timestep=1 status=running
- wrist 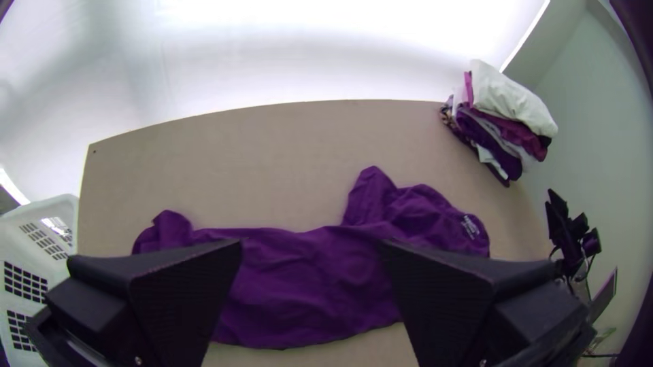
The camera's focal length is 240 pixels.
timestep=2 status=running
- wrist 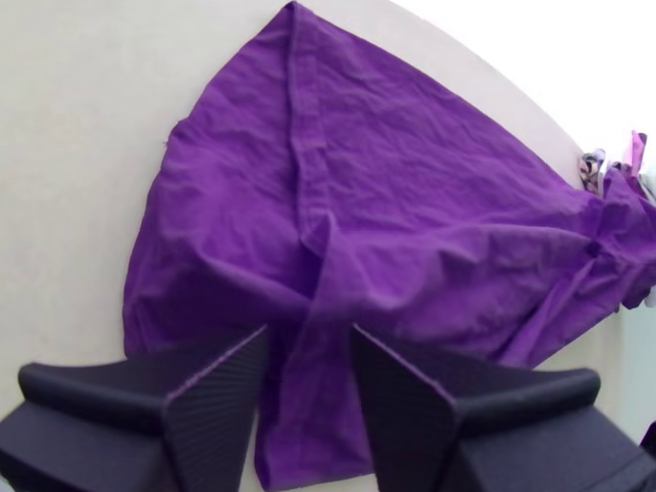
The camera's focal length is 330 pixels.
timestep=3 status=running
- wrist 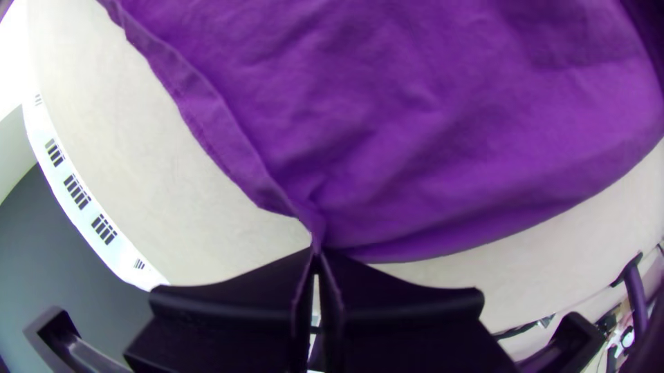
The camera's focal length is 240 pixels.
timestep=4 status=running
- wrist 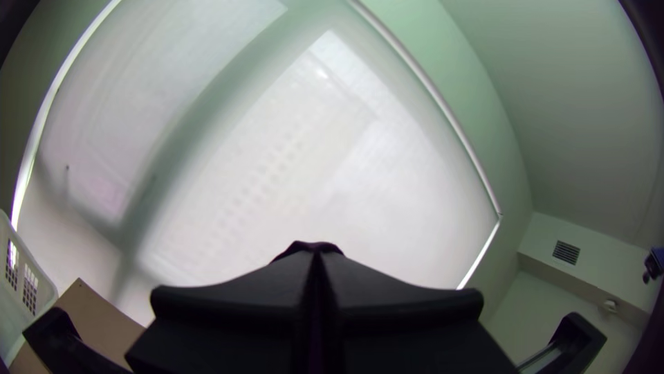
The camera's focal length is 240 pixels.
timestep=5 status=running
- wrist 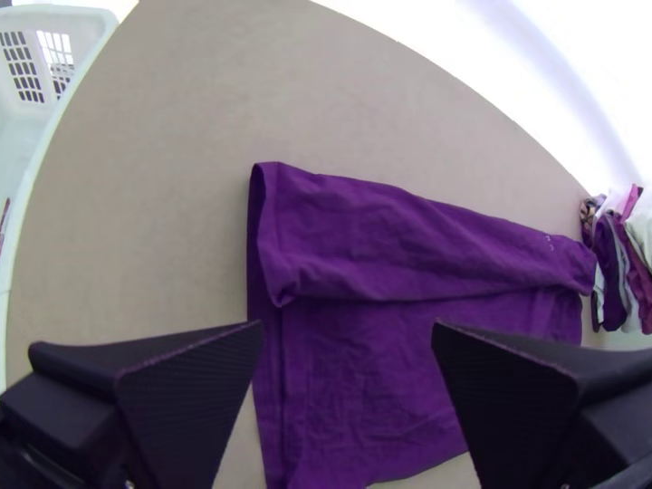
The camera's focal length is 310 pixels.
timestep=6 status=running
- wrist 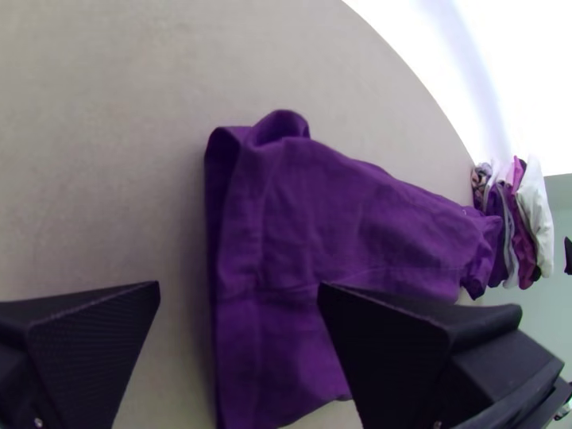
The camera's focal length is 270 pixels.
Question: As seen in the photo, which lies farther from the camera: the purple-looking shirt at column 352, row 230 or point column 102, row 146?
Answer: the purple-looking shirt at column 352, row 230

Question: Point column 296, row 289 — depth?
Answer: 13.1cm

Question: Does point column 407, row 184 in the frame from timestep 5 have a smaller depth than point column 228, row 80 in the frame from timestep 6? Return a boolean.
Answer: false

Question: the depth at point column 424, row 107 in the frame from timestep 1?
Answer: 61.5cm

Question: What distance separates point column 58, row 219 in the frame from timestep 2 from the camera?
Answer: 12.7cm

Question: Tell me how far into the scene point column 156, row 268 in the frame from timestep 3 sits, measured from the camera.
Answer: 27.0cm

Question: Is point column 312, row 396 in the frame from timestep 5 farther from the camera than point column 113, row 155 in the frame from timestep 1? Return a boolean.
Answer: false

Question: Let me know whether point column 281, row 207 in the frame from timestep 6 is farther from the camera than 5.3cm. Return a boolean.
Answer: true

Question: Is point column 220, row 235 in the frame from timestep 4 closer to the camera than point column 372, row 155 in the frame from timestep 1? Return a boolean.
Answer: false

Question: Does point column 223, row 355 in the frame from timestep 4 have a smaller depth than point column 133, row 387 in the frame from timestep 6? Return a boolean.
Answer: true

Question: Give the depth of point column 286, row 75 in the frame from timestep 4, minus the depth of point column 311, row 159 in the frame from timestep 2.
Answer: 39.6cm

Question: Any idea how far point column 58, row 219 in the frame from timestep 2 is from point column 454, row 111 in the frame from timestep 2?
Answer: 31.8cm

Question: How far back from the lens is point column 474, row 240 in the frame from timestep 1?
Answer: 35.8cm

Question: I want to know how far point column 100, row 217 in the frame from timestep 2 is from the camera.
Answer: 13.9cm

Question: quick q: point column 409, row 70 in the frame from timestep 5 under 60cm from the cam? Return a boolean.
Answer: true

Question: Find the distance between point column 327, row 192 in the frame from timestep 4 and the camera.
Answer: 69.6cm

